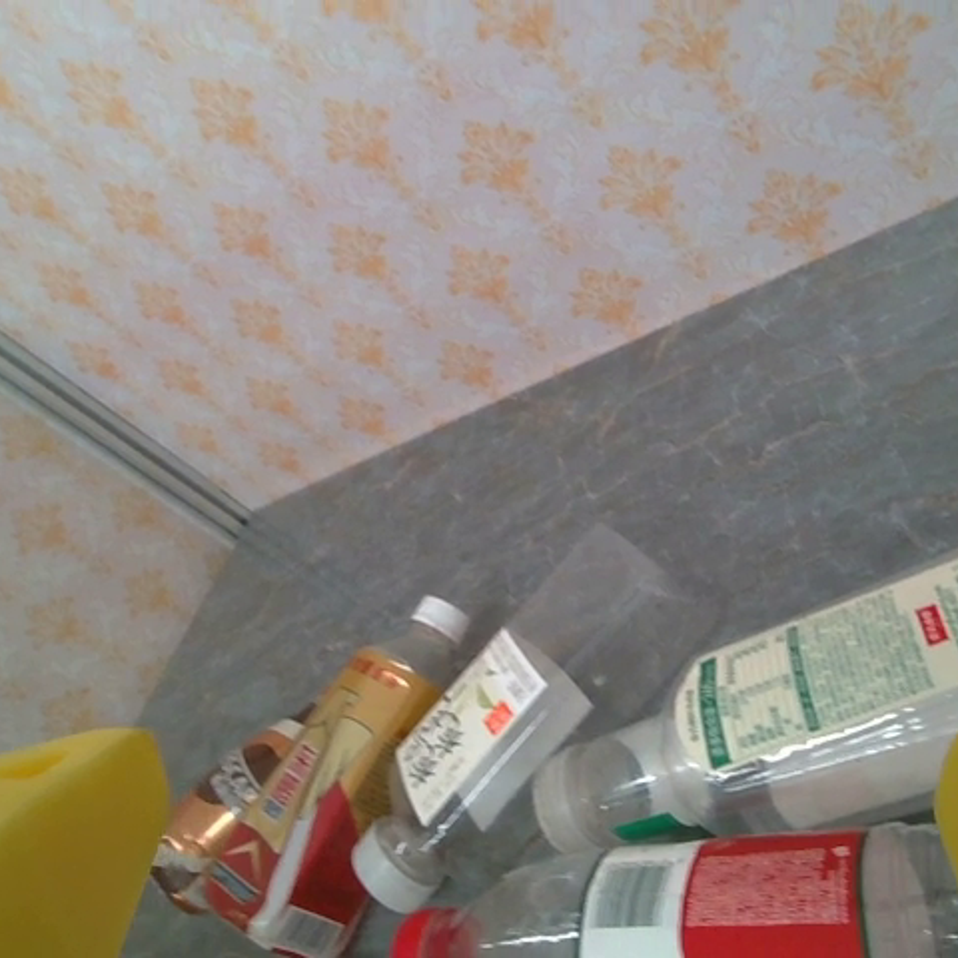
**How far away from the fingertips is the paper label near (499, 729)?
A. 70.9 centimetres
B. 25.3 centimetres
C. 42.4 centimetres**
B

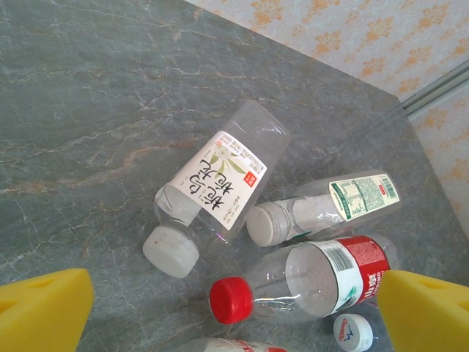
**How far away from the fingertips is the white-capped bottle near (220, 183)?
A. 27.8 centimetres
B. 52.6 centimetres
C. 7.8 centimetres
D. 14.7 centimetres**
D

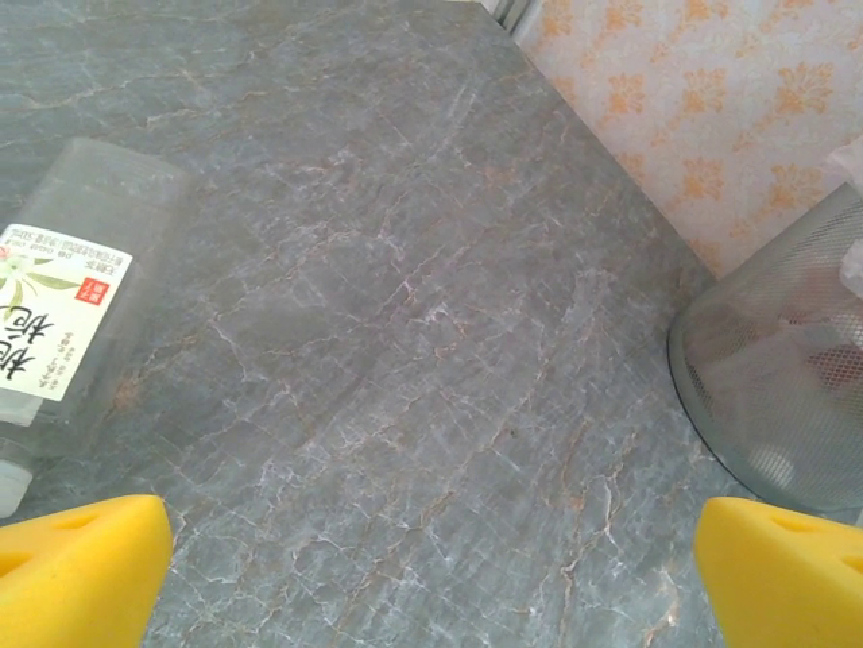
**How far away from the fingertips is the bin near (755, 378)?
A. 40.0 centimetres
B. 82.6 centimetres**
A

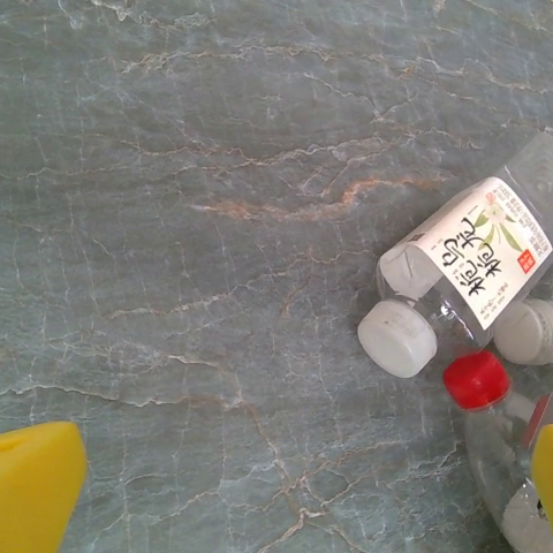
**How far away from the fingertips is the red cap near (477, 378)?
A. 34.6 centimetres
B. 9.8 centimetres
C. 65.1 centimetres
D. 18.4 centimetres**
D

